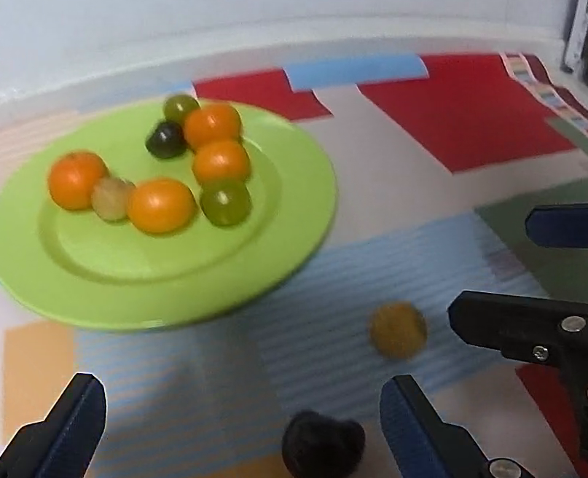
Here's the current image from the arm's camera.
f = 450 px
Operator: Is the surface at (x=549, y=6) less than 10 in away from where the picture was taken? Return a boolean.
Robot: false
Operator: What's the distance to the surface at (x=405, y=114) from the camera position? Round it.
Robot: It's roughly 15 in from the lens.
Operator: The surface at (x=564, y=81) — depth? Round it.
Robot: Its depth is about 20 in.
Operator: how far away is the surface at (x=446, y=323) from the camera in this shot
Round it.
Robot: That's 8 in.
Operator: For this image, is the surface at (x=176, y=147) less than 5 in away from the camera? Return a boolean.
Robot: false
